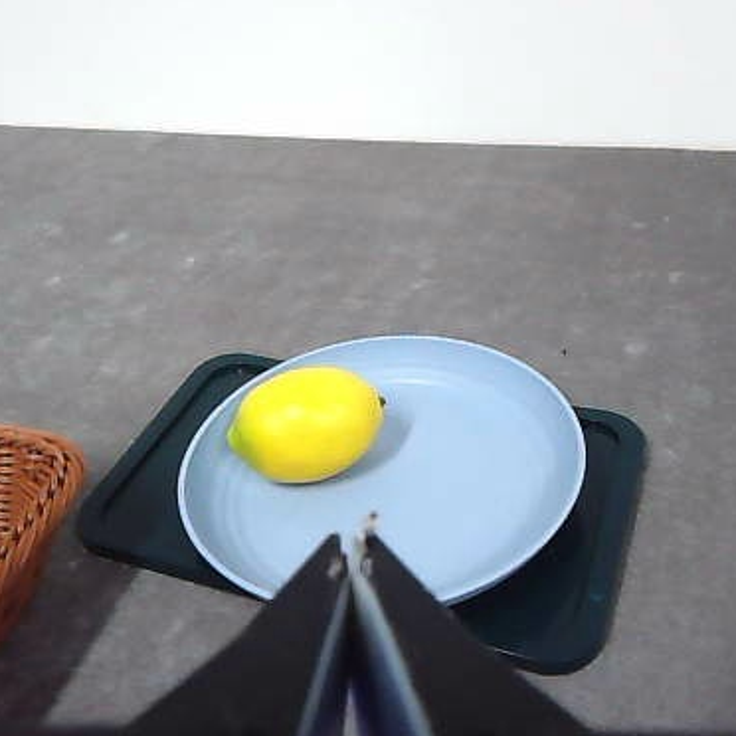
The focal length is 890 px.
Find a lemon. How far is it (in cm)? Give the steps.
Pixel: (307, 422)
Endpoints: (232, 424), (380, 424)
Apparent span = 380 - 232 = 148 px
True span: about 7.4 cm
Distance = focal length * true span / apparent span = 890 * 7.4 / 148 = 44.5 cm
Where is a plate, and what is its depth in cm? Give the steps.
Pixel: (469, 475)
Endpoints: (183, 464), (582, 472)
Apparent span = sqrt((582 - 183)^2 + (472 - 464)^2) = 399 px
True span: about 19.6 cm
Distance = focal length * true span / apparent span = 890 * 19.6 / 399 = 43.7 cm
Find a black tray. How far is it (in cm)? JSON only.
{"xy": [545, 616], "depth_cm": 38.5}
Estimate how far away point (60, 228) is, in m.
0.74
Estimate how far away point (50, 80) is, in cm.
89.9
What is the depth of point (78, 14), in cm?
84.6
